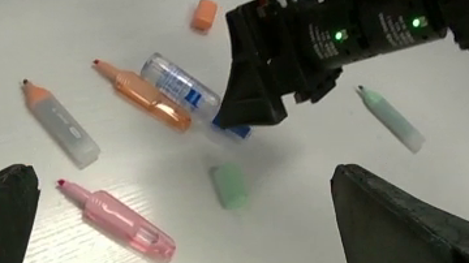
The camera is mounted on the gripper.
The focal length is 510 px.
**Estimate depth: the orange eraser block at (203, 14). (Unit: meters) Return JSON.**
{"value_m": 0.607}

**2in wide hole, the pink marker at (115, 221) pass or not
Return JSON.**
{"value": true}

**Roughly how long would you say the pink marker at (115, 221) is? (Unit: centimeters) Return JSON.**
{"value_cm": 11.6}

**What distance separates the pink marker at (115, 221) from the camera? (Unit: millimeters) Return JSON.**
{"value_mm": 428}

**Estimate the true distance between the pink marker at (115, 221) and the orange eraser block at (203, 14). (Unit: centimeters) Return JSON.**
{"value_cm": 28.6}

